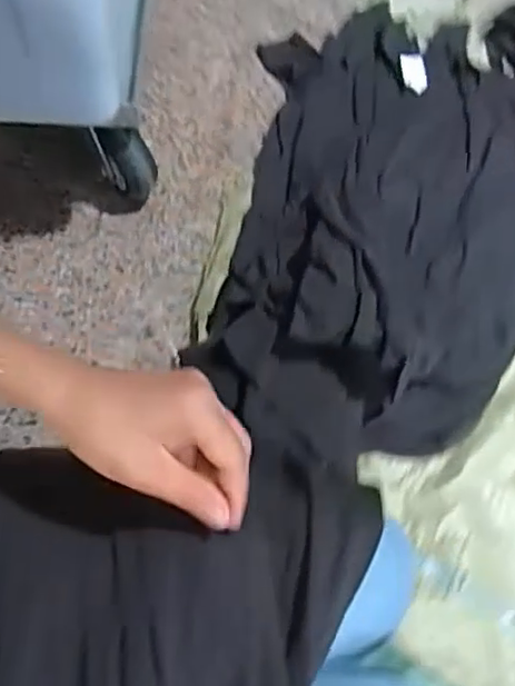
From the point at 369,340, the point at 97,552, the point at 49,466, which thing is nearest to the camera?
the point at 97,552

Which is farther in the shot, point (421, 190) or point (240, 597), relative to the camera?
point (421, 190)

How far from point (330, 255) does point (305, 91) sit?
0.40m

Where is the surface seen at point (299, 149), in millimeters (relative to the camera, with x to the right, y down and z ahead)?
(60, -276, 978)

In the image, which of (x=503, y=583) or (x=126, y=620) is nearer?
(x=126, y=620)

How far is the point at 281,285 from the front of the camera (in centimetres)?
86.4

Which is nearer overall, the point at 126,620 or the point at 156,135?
the point at 126,620

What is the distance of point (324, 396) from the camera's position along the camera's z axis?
0.86 m

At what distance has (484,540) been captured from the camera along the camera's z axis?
0.85 metres

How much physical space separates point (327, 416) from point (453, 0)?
79.9cm

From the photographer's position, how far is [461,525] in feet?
2.75

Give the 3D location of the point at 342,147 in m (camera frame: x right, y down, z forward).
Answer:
(0.116, -0.272, 0.951)

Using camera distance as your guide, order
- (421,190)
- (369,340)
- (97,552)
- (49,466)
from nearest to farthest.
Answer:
(97,552) → (49,466) → (369,340) → (421,190)

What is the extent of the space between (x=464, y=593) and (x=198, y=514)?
1.728ft

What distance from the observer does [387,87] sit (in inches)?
41.61

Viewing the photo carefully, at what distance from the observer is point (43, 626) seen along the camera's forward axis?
15.82 inches

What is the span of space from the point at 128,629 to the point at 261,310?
19.73 inches

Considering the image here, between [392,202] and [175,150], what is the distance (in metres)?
0.39

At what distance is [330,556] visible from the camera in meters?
0.43

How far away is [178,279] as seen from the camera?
3.243ft

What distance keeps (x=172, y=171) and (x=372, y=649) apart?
78.6cm

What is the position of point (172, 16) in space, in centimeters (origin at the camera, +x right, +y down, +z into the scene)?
(-15.1, -58.0, 120.7)

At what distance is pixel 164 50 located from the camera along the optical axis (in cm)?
118.3
